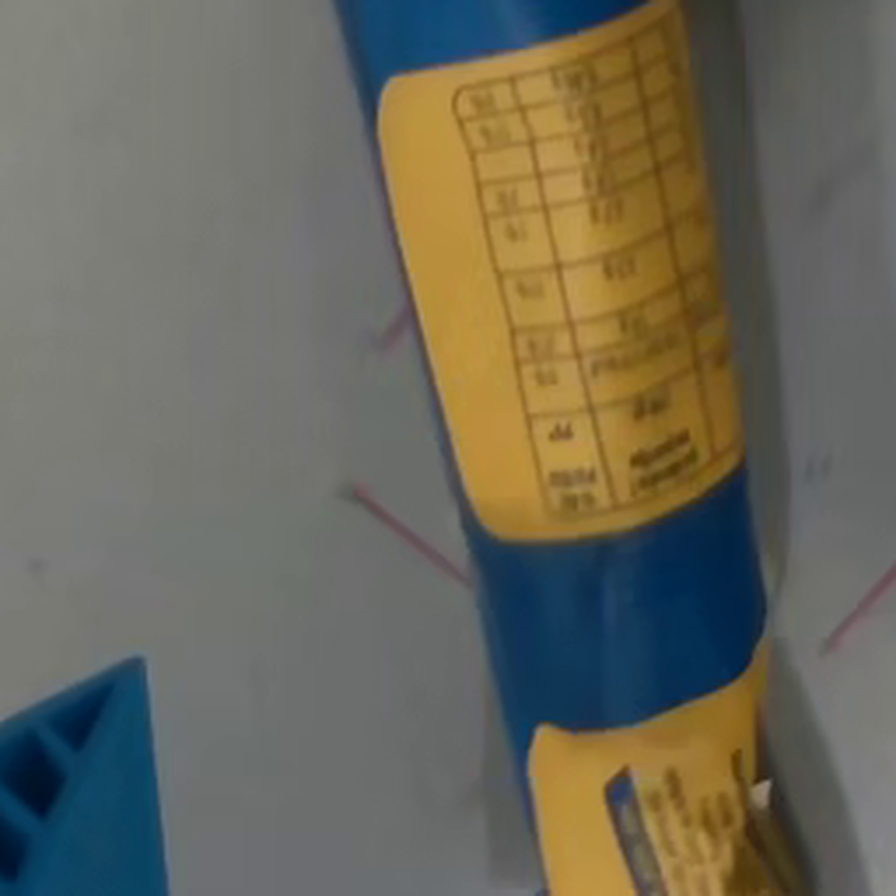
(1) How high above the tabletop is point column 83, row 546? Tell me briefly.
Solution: Measured up from the tabletop, point column 83, row 546 is at 0.0 cm.
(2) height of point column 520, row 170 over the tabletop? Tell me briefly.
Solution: Relative to the tabletop, the height of point column 520, row 170 is 3.3 cm.
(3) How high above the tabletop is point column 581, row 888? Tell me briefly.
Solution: Measured up from the tabletop, point column 581, row 888 is at 2.9 cm.
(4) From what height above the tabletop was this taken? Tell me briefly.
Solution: The camera is 24.4 cm above the tabletop.
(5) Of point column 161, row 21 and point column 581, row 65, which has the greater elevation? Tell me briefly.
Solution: The one that's higher is point column 581, row 65.
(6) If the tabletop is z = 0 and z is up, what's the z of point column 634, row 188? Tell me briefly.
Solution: Point column 634, row 188 is 3.3 cm above the tabletop.
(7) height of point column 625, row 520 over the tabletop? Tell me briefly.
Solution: Relative to the tabletop, the height of point column 625, row 520 is 3.3 cm.
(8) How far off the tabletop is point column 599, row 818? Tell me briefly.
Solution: Measured up from the tabletop, point column 599, row 818 is at 3.1 cm.
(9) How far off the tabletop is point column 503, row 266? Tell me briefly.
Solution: Relative to the tabletop, the height of point column 503, row 266 is 3.2 cm.
